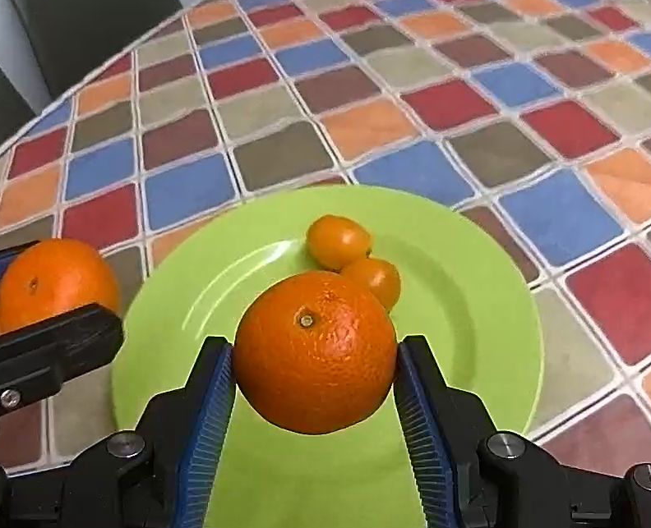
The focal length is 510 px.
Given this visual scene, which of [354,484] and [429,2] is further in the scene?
[429,2]

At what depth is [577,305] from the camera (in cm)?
26.0

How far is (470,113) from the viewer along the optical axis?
390mm

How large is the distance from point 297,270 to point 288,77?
25.0 cm

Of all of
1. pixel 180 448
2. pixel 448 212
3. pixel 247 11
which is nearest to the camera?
pixel 180 448

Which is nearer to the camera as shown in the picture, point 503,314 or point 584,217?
point 503,314

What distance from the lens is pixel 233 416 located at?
9.47 inches

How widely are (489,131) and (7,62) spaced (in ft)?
3.173

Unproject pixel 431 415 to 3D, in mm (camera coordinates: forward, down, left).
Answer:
(93, 29, -20)

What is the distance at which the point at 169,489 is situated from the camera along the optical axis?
0.237 ft

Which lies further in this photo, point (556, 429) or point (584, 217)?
point (584, 217)

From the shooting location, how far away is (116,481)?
69 millimetres

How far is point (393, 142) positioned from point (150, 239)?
0.634 feet

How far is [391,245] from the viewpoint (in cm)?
29.3

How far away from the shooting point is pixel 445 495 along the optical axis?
75mm

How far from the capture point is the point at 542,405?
22.7cm

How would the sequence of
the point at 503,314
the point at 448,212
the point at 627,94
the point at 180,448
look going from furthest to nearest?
the point at 627,94 → the point at 448,212 → the point at 503,314 → the point at 180,448

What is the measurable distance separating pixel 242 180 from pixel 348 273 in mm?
145

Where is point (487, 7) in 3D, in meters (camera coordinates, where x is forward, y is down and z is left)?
(0.535, -0.305, -0.198)

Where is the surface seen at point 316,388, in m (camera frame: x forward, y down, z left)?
(0.110, 0.028, 0.002)

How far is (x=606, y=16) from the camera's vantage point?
0.502m
